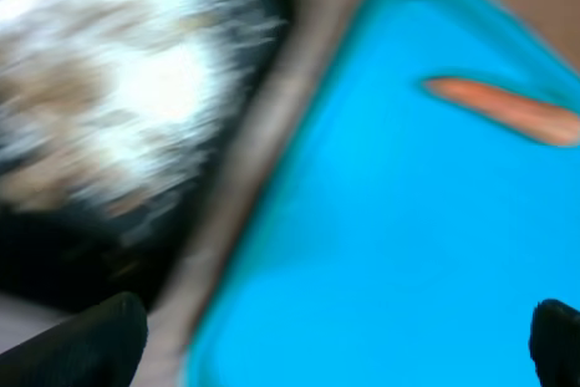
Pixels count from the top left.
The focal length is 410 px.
What direction, left or right, puts the gripper in line with the teal tray at <433, 222>?
1: right 2: left
Answer: 1
Identify whether the orange carrot-like stick at <535, 118> is left or right of the gripper in the image.
1: left 2: right
Answer: 2
how much distance between gripper fingers and the black tray at <62, 263>
1: 8 centimeters 2: 74 centimeters 3: 17 centimeters 4: 35 centimeters
Answer: 3
